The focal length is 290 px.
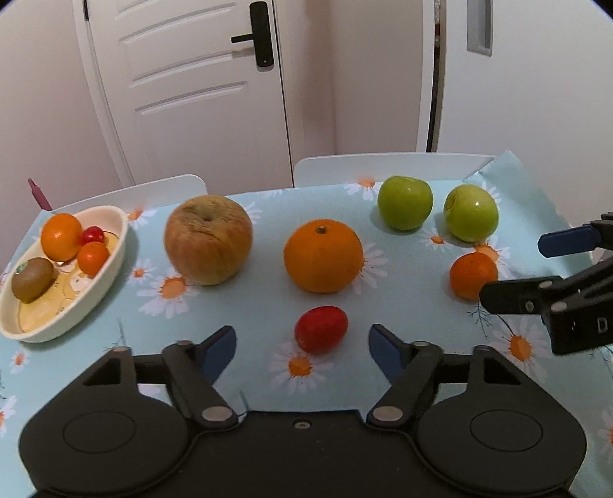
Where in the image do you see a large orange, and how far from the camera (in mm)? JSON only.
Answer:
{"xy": [323, 255], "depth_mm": 193}

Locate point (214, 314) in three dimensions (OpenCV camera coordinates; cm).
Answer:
(-6.9, 4.9, 20.6)

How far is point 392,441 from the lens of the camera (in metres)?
0.050

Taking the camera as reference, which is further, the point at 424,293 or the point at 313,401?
the point at 424,293

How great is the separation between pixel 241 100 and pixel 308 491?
1.192m

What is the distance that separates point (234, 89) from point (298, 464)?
118.2cm

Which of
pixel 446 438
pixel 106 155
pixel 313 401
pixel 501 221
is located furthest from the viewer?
pixel 106 155

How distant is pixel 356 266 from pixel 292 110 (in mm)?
1033

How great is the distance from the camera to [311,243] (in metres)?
0.197

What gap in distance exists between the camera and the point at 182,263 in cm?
19.5

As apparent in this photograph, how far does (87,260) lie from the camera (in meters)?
0.221

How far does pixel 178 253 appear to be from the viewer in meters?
0.192

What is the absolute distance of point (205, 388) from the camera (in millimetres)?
70

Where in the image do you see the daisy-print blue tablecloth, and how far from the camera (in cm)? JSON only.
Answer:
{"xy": [260, 307], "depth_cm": 21.0}

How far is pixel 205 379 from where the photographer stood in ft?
0.242

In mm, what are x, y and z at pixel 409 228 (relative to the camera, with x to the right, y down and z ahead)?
(95, -19, 255)

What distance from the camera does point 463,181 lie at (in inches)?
12.94

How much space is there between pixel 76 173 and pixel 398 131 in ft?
3.691

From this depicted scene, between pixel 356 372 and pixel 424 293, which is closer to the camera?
pixel 356 372
